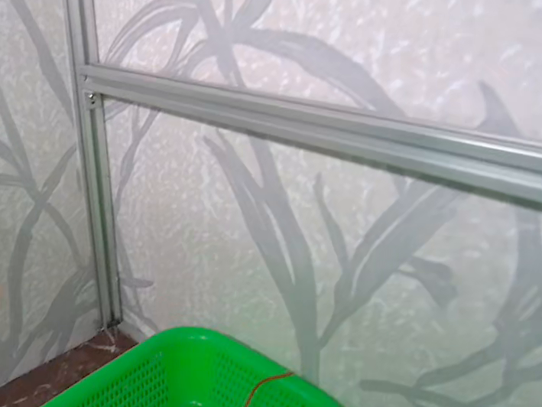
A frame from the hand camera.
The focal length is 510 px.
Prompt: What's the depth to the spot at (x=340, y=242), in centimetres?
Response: It's 54.7 cm away.

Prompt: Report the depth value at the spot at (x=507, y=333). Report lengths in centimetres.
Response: Somewhere near 47.1 cm.

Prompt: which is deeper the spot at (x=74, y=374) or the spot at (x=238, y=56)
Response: The spot at (x=74, y=374) sits farther back.

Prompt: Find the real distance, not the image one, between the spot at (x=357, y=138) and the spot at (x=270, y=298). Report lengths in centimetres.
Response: Straight line: 23.9 cm.

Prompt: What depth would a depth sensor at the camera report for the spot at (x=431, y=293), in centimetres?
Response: It's roughly 50.3 cm from the lens.

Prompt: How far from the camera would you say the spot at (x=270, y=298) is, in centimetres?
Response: That's 63.1 cm.

